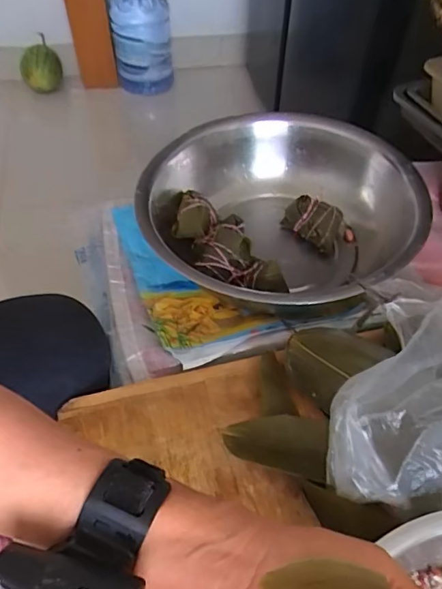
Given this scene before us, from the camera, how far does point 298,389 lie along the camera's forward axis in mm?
496

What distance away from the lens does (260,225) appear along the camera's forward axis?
2.495 ft

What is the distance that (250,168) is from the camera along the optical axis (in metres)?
0.801

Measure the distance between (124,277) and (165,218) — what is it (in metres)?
0.114

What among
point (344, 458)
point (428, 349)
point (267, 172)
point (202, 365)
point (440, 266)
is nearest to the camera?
point (344, 458)

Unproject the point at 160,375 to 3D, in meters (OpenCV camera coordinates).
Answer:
(-0.069, 0.093, 0.546)

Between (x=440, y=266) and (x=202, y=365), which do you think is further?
(x=440, y=266)

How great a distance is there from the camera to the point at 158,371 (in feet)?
1.801

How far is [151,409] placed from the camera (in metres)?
0.498

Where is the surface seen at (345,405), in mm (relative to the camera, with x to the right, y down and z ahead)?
(103, 93, 389)

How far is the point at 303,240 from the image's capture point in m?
0.741

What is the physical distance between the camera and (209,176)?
0.791 metres

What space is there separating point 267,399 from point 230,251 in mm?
203

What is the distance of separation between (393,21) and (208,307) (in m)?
0.834

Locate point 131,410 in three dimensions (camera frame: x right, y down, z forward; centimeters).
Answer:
(-9.3, 12.2, 49.7)

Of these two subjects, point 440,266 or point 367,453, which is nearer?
point 367,453

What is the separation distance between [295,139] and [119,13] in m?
1.240

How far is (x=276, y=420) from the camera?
0.470 metres

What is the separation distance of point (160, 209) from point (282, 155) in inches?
8.77

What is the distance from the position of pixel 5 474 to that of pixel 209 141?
63.0 cm

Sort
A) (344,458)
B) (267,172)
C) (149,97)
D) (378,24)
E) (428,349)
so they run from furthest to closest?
(149,97) > (378,24) > (267,172) > (428,349) > (344,458)

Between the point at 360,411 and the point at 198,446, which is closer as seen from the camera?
the point at 360,411

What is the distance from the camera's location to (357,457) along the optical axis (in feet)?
1.251
